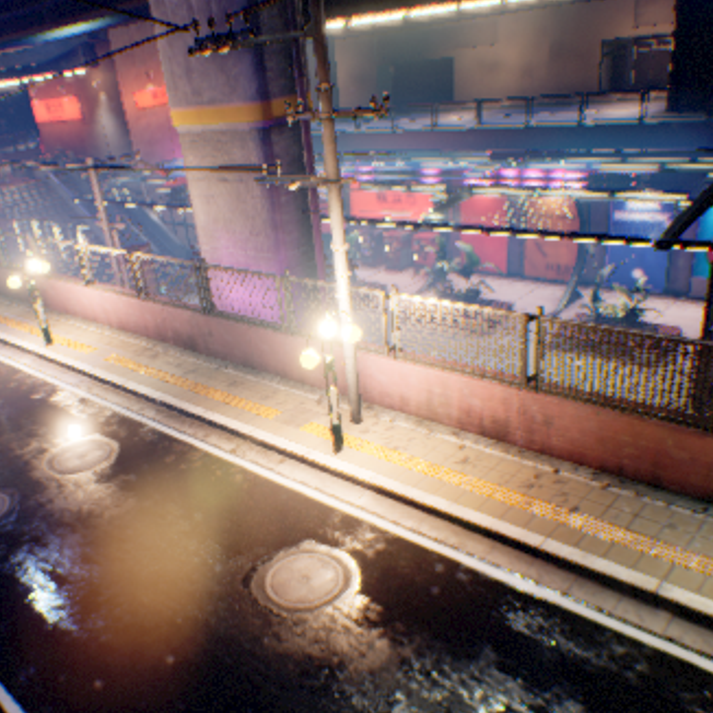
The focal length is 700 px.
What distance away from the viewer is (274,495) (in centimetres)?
1092

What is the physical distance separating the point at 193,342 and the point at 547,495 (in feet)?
29.6

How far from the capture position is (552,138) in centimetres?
3350

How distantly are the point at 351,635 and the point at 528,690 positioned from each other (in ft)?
6.64

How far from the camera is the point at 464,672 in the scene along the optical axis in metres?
7.57

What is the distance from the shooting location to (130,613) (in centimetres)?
865

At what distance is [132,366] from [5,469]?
163 inches

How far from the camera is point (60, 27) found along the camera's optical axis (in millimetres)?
26550

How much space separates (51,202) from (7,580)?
136ft

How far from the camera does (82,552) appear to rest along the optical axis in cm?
988

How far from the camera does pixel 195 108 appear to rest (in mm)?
15428

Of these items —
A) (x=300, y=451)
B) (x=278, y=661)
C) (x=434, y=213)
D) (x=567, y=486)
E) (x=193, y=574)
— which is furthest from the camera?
(x=434, y=213)

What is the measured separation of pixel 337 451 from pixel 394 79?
191 feet

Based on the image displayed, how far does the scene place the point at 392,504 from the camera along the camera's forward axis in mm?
10463

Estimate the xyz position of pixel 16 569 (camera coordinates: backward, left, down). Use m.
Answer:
(-9.60, 5.03, 3.16)

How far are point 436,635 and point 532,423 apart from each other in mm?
3973

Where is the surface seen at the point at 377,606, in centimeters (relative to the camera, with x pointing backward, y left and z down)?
(-854, -23, 312)

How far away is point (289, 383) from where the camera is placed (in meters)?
14.1

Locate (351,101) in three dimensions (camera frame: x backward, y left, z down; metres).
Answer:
(-65.08, 0.88, -22.48)

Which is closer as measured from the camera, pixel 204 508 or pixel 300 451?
pixel 204 508

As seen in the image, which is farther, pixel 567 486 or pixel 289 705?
pixel 567 486

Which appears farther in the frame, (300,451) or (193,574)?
(300,451)

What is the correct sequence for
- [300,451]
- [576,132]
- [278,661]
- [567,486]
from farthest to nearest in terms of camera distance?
[576,132], [300,451], [567,486], [278,661]
